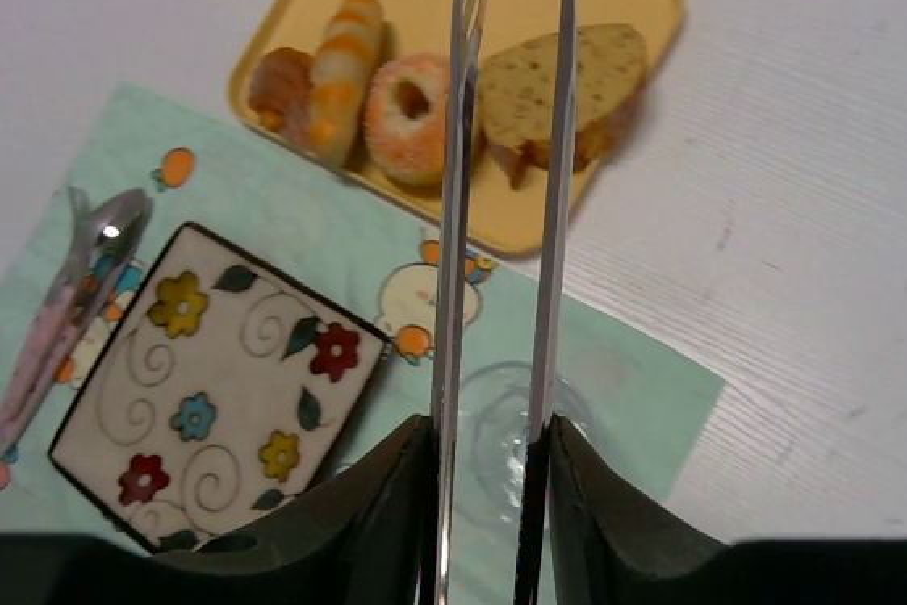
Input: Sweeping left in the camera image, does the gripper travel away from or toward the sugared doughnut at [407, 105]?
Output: toward
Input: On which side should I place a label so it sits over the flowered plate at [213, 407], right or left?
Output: left
